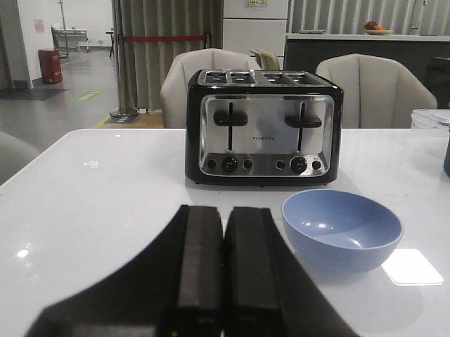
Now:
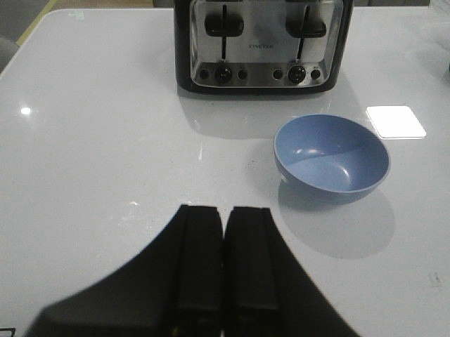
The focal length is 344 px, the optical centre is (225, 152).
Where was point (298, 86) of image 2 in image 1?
[301, 175]
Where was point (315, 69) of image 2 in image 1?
[315, 160]
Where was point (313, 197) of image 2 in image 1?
[327, 260]
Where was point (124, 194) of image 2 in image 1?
hidden
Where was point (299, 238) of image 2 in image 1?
hidden
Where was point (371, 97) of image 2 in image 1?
[374, 190]
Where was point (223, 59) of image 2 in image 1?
[229, 150]
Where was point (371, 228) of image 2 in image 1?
[396, 300]
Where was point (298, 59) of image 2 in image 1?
[298, 150]
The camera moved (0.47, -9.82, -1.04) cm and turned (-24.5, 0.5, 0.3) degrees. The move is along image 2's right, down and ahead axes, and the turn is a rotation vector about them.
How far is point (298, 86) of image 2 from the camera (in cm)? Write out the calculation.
In image 1: (301, 175)
Lens distortion: small
Corrected for the turn = (301, 175) rotated by (24.5, -0.5, -0.3) degrees = (302, 22)
Shift in y = 22 − 86 = -64 px
Pixels from centre = 22 − 152 = -130 px
Depth = (focal length × move down − pixels from centre × move ahead) ÷ shift = (344 × (-9.82) − (-130) × (-1.04)) ÷ (-64) = (-3378.08 − 135.2) ÷ (-64) = -3513.28 ÷ (-64) = 54.9 cm
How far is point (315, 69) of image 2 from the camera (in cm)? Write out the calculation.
In image 1: (315, 160)
Lens distortion: small
Corrected for the turn = (315, 160) rotated by (24.5, -0.5, -0.3) degrees = (319, 4)
Shift in y = 4 − 69 = -65 px
Pixels from centre = 4 − 152 = -148 px
Depth = (focal length × move down − pixels from centre × move ahead) ÷ shift = (344 × (-9.82) − (-148) × (-1.04)) ÷ (-65) = (-3378.08 − 153.92) ÷ (-65) = -3532 ÷ (-65) = 54.3 cm
